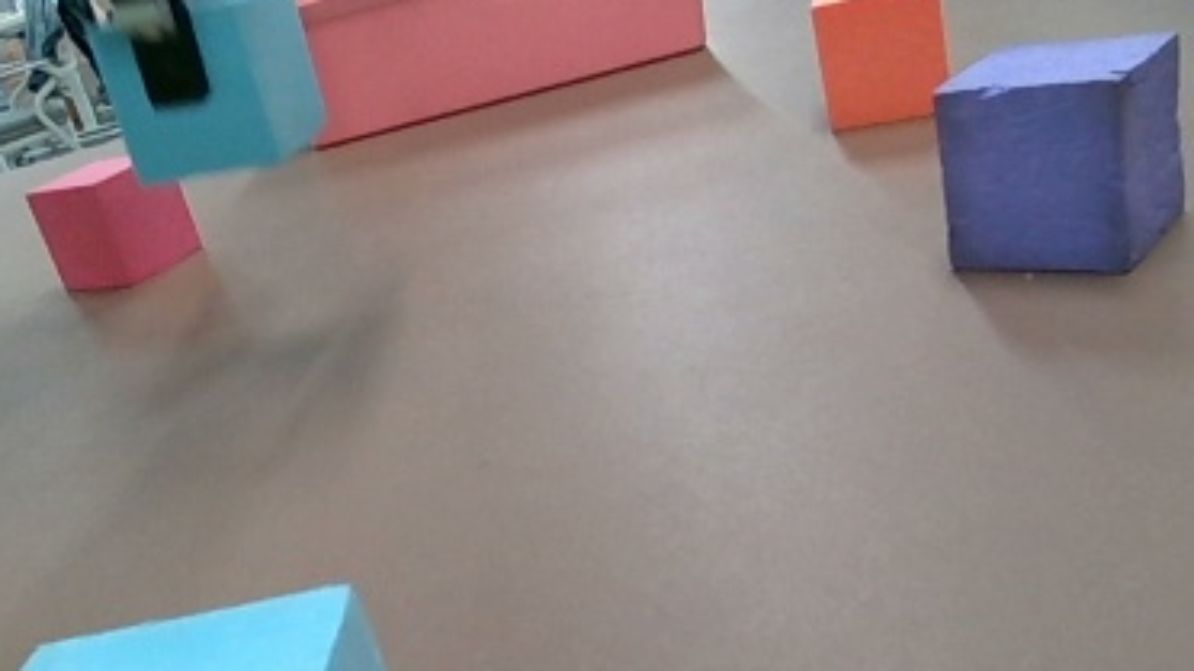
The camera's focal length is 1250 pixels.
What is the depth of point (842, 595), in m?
0.281
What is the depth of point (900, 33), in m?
0.601
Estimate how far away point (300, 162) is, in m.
0.900
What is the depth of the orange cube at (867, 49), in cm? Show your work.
Actual size ~ 6.0 cm
Endpoints: (819, 57), (945, 37)
Size in pixels = sqrt((945 - 819)**2 + (57 - 37)**2) = 128 px
Distance = focal length * actual size / size in pixels = 1250 * 6.0 / 128 = 58.6 cm
